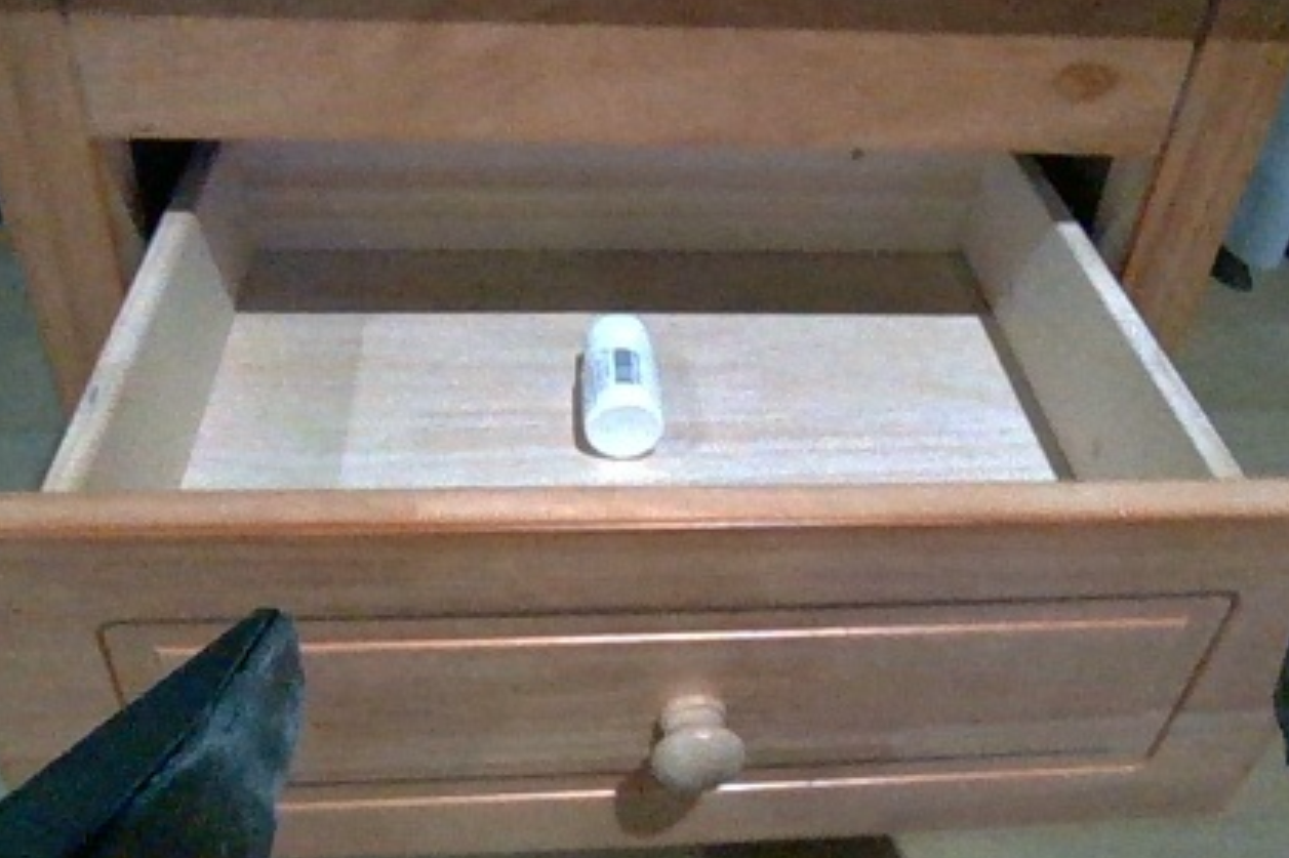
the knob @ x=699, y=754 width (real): 2.3 cm
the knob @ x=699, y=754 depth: 31.3 cm
